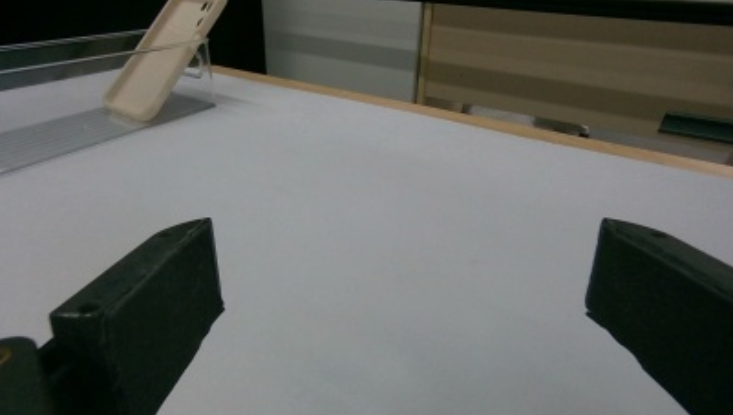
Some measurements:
Please compute the straight-line distance between the surface at (613, 97) and the surface at (260, 222). I need it in inches. Reply in plain English. Roughly 52.9 inches in a straight line.
Depth reading at the surface at (605, 388) in inches? Reply in plain English. Depth: 6.6 inches.
Has the surface at (613, 97) got more than 20 inches of space between it and the camera? Write 1 for yes and 0 for no. 1
Quick one: the surface at (531, 79) nearer the lens than the surface at (430, 99)? Write 1 for yes and 0 for no. 1
What is the true 3D distance from the surface at (605, 388) to the surface at (624, 42) in inches? Reply in plain English. That's roughly 51.8 inches.
Which one's nearer, the surface at (260, 222) or the surface at (616, 68)? Reply in plain English. The surface at (260, 222) is nearer the lens.
What's the depth to the surface at (624, 42) in inches? Reply in plain English. Roughly 45.6 inches from the viewpoint.
In three-dimensional space, how far apart are the surface at (430, 99) and the surface at (531, 79) in inches? Reply in plain English. They're about 15.3 inches apart.
